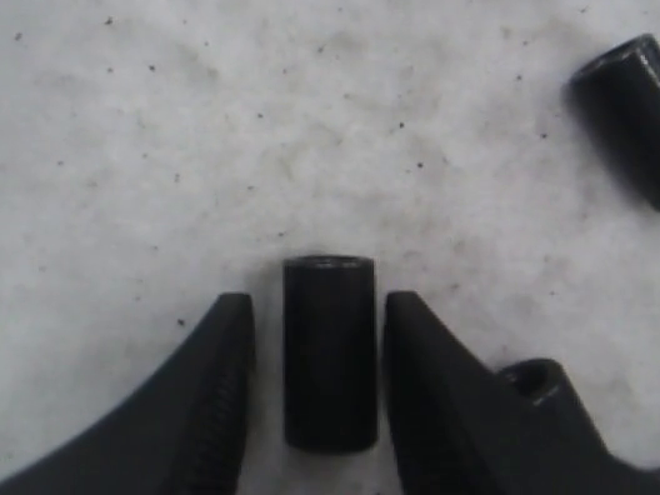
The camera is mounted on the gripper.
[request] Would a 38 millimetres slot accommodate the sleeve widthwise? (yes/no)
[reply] yes
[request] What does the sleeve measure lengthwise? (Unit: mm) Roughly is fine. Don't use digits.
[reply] thirty-four millimetres
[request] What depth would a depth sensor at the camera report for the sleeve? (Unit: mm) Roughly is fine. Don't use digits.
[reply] one hundred eight millimetres
